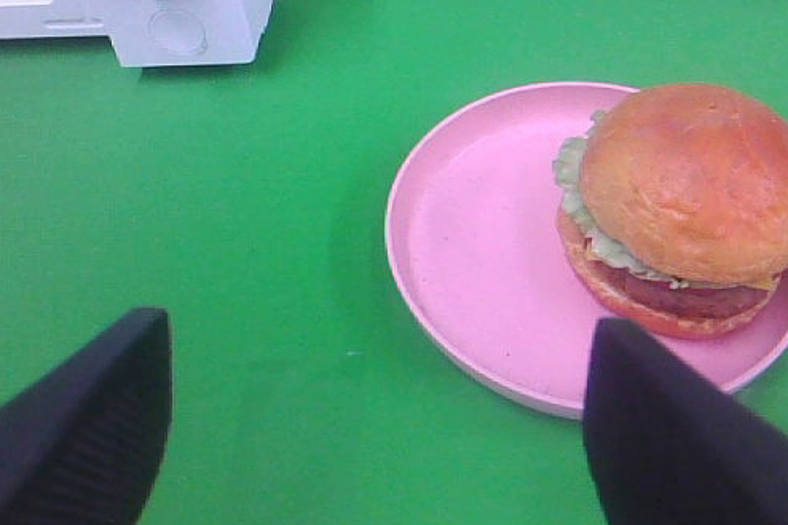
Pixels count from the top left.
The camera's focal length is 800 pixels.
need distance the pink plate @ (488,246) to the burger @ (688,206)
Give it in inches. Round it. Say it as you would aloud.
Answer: Five inches.
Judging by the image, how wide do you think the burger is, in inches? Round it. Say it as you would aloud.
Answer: Five inches.
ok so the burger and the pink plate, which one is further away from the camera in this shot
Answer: The pink plate.
